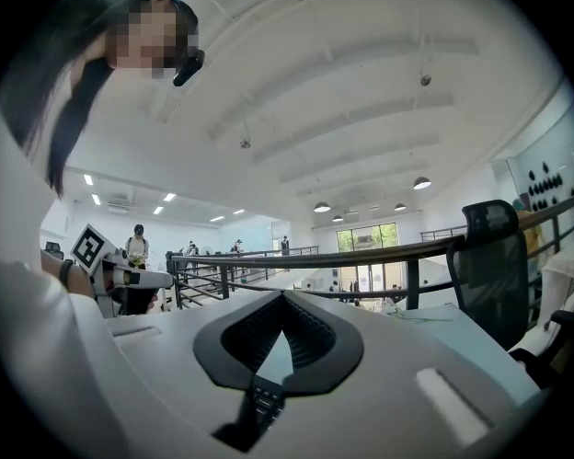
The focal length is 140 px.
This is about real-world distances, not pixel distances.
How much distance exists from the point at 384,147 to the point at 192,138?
16.157ft

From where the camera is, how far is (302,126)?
268.6 cm

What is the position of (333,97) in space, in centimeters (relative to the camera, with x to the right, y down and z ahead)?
(89.3, -248.9, 193.4)

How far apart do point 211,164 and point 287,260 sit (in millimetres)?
3254

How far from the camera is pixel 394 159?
134.05 inches

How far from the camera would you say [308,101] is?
2.049 metres

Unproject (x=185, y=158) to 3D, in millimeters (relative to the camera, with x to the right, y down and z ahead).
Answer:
(-2220, -1530, 2419)

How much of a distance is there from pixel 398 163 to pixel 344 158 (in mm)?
1906

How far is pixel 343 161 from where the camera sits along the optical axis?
370.6 centimetres

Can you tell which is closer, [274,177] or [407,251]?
[407,251]

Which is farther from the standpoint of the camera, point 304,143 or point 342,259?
point 304,143

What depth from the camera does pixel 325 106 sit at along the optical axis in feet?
7.088

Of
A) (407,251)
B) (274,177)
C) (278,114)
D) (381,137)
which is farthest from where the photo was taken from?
(274,177)

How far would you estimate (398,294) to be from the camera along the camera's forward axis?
1.813 ft

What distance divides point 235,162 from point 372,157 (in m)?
3.966

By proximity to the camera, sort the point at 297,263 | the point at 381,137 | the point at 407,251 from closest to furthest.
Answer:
the point at 407,251 → the point at 297,263 → the point at 381,137

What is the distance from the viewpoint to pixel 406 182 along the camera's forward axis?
168.15 inches

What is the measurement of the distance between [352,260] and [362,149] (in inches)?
157.19

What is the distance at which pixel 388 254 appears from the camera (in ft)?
1.885

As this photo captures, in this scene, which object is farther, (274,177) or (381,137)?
(274,177)

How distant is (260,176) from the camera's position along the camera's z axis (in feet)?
13.575

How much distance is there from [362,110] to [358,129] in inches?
18.85

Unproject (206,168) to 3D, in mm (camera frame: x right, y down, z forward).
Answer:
(-1881, -1408, 2814)
